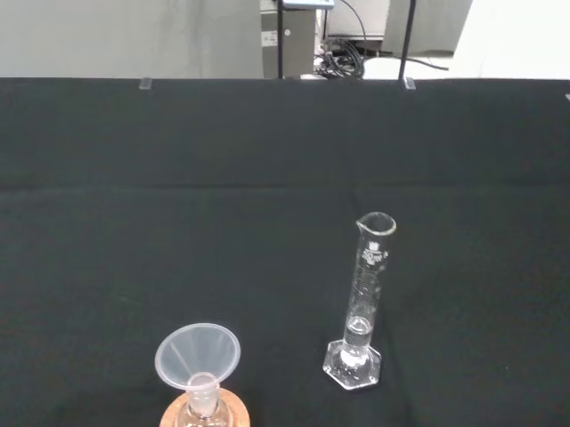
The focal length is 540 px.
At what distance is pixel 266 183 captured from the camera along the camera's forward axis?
0.79m

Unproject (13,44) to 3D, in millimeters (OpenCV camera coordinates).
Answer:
(-804, -503, 1615)

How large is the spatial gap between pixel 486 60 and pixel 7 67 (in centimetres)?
140.7

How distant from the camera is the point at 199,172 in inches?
31.84

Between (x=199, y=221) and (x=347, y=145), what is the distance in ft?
0.95

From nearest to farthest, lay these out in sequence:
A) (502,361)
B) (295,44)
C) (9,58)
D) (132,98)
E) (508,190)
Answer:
(502,361)
(508,190)
(132,98)
(9,58)
(295,44)

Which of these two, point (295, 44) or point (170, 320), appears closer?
point (170, 320)

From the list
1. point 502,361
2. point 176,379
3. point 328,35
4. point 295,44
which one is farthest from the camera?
point 328,35

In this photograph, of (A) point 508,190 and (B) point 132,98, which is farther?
(B) point 132,98

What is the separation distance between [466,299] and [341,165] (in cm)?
29.1

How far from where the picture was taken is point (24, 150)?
836 mm

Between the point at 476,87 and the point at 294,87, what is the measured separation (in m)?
0.34

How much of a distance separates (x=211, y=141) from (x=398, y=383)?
0.49 metres

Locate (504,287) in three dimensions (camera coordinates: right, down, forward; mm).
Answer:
(259, 88, 654)

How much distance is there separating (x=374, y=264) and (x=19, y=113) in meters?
0.73

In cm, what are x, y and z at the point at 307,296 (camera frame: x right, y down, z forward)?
(2.4, 9.6, 63.2)

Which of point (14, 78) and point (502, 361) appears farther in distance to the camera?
point (14, 78)

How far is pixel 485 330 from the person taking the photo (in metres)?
0.60

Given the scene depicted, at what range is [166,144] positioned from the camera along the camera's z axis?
860 millimetres

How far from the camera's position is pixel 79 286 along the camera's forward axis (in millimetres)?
633

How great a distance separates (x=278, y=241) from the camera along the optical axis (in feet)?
2.30

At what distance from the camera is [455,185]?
31.67 inches

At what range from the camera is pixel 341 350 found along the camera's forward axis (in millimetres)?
566
